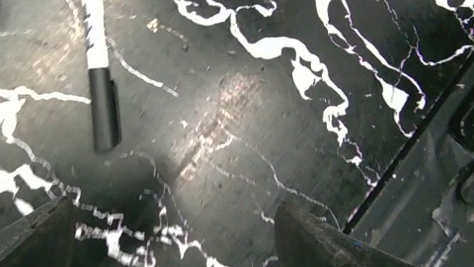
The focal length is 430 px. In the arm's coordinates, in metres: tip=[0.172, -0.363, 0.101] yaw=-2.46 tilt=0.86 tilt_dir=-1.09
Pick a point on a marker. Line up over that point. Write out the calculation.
Marker: at (102, 84)
Going straight down, the gripper lands at: (140, 185)
Gap right in the picture: about -0.020 m
Gap up in the picture: about 0.053 m
Picture right, in the arm's axes = (cos(yaw), sin(yaw)) = (cos(-2.46), sin(-2.46)) = (-0.777, -0.630)
Picture up, in the arm's axes = (-sin(yaw), cos(yaw)) = (0.630, -0.777)
Move = gap right * picture right + gap up * picture up = -0.020 * (-0.777, -0.630) + 0.053 * (0.630, -0.777) = (0.049, -0.029) m
Goal = tip + move = (0.172, -0.363) + (0.049, -0.029) = (0.221, -0.392) m
Length of the move = sqrt(0.049^2 + (-0.029)^2) = 0.057 m
Lined up already (within 0.02 m)? 0.057 >= 0.02, so no
